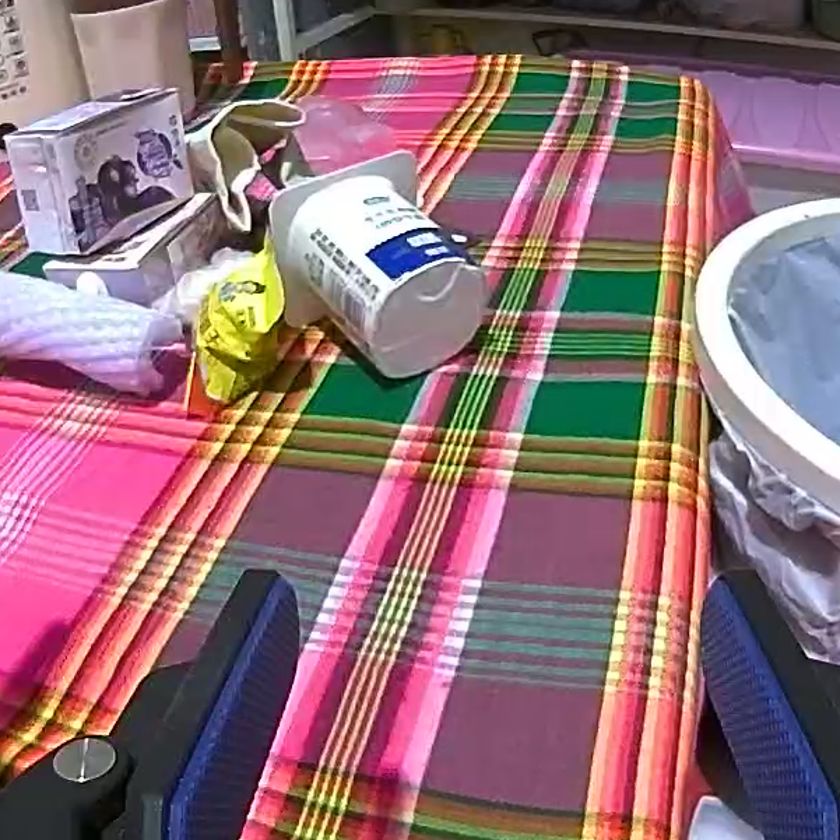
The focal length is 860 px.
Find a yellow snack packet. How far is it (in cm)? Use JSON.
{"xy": [238, 322], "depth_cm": 28.0}
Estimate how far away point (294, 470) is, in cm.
26.3
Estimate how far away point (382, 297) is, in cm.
27.1
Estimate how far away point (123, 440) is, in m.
0.278
